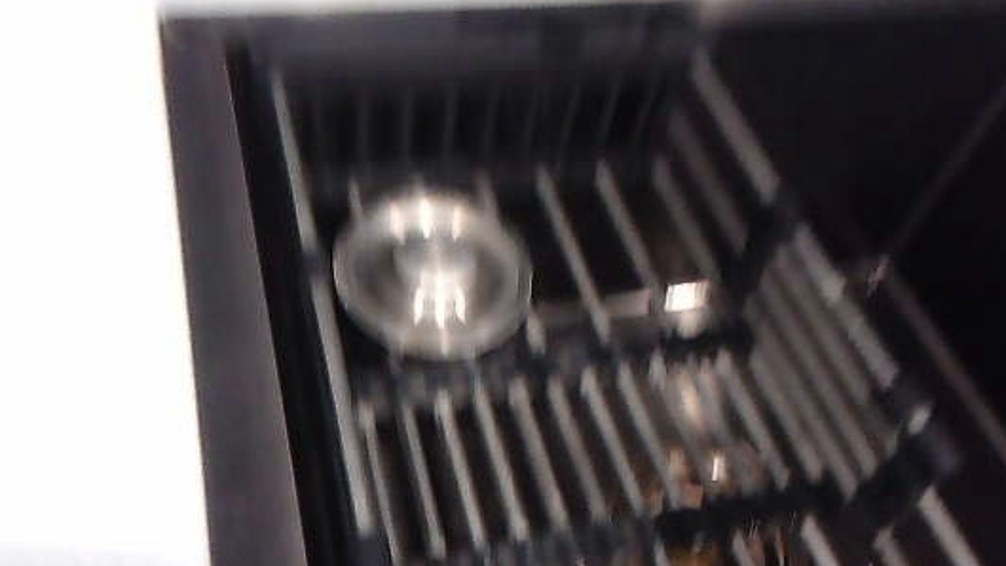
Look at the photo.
How much is the width of the round metal drain strainer?
8.8 centimetres
Which is at a greater distance from the camera, the dark slatted rack or the sink?
the sink
